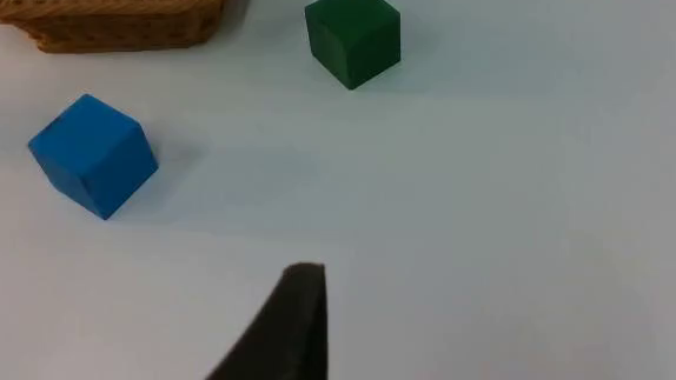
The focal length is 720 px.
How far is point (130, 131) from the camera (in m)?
0.448
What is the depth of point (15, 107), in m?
0.529
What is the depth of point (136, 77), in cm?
54.2
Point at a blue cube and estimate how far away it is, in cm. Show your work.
Pixel: (92, 151)
Edges: (58, 116), (133, 192)
Apparent span = √((133 − 58)² + (192 − 116)²) = 107 px
Actual span ≈ 6.7 cm
Distance from the camera = focal length × actual span ÷ apparent span = 720 × 6.7 ÷ 107 = 45.1 cm
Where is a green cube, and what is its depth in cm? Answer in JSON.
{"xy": [353, 26], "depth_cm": 49.5}
